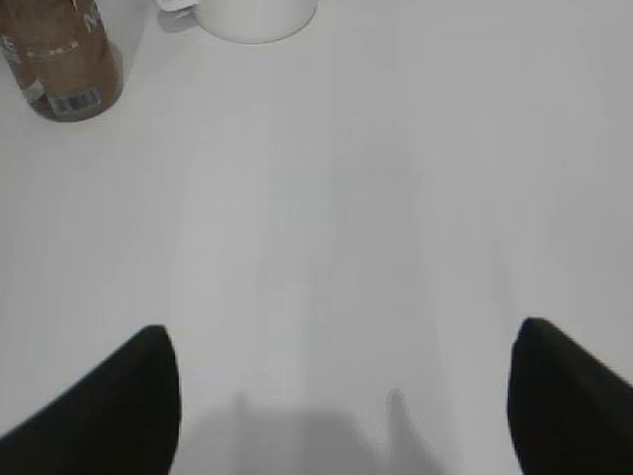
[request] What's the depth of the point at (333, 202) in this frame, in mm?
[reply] 337 millimeters
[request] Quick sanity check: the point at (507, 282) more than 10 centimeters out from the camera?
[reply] yes
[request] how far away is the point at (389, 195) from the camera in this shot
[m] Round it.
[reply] 0.34 meters
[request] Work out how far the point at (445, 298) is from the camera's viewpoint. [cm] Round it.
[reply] 30 centimeters
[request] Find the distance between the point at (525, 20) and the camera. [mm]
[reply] 427 millimeters
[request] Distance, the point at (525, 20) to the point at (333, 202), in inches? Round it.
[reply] 8 inches
